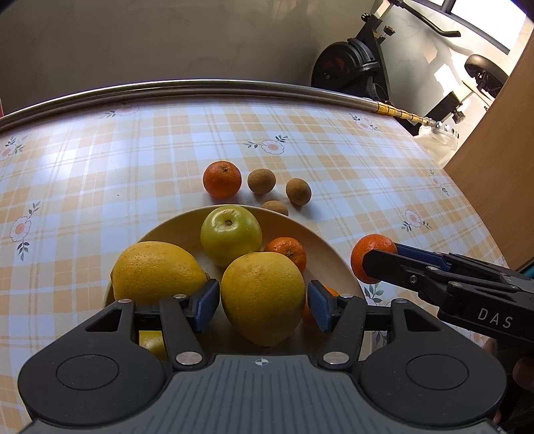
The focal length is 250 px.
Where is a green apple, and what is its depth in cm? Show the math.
Position in the image: (230, 233)
Edge pixels: (202, 247), (256, 220)
Size in pixels = √((256 − 202)² + (247 − 220)²) = 60 px
Actual size ≈ 4.4 cm
Depth = focal length × actual size ÷ size in pixels = 250 × 4.4 ÷ 60 = 18.3 cm
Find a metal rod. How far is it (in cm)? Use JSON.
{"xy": [217, 85], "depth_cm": 36.3}
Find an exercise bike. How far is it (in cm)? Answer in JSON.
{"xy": [353, 63], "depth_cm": 98.2}
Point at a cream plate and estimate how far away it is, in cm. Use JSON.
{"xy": [327, 249], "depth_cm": 20.9}
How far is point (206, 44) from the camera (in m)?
1.042
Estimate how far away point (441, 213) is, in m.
0.335
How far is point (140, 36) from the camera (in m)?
0.861
